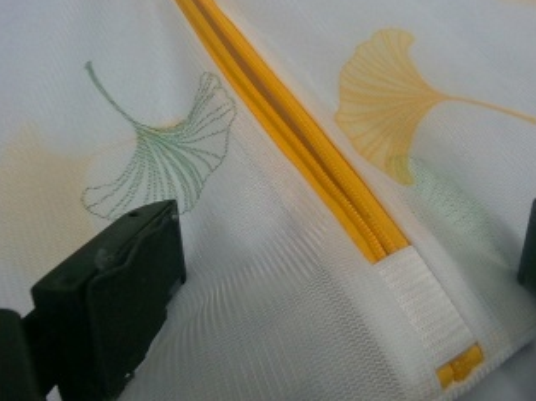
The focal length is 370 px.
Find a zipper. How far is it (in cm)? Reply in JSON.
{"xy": [299, 137], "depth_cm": 11.4}
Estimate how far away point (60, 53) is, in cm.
13.1
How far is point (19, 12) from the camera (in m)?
0.140
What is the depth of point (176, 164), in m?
0.111
